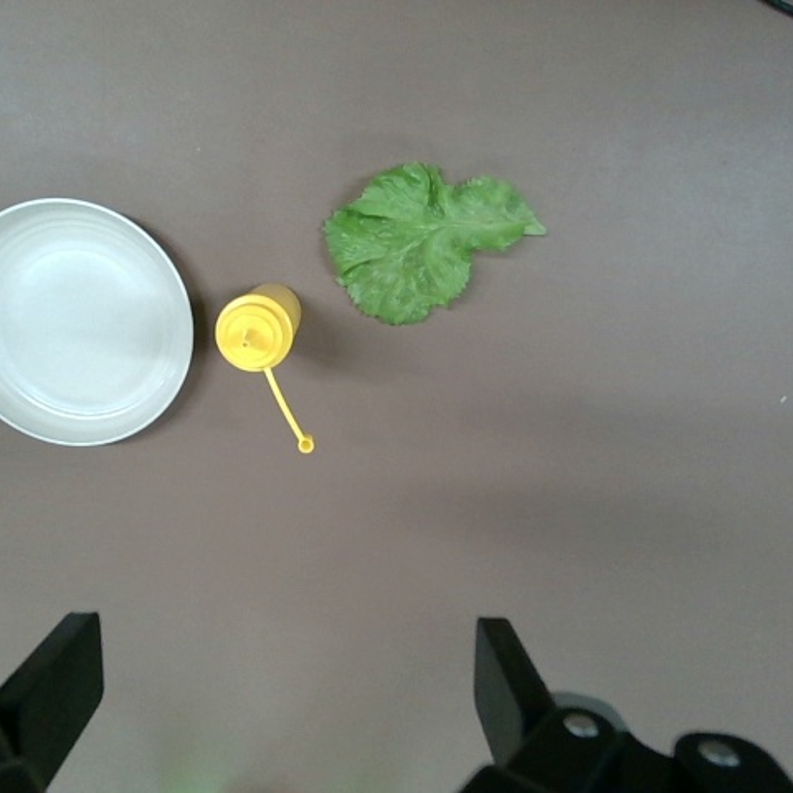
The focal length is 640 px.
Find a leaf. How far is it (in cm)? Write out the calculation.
Position in the image: (403, 240)
Endpoints: (345, 288), (495, 179)
Size in pixels = √((495 - 345)² + (288 - 179)²) = 185 px
Physical size ≈ 14.4 cm
Depth = focal length · physical size / size in pixels = 640 · 14.4 / 185 = 49.8 cm
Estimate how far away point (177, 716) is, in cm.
62.5
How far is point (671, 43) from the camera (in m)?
0.479
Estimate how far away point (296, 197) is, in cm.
50.7
